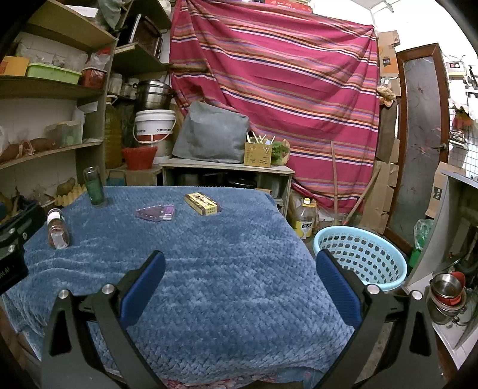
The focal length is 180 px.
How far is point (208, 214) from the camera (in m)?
0.496
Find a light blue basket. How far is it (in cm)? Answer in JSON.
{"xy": [359, 250], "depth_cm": 43.6}
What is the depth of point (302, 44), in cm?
104.6
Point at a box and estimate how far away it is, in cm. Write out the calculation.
Pixel: (257, 154)
Opposite edges: (244, 153), (271, 156)
Span in pixels = sqrt((271 - 244)^2 + (156 - 153)^2) = 27 px
Physical span: about 15.2 cm
Depth = focal length * physical span / span in pixels = 180 * 15.2 / 27 = 101.3 cm
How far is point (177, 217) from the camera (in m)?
0.468
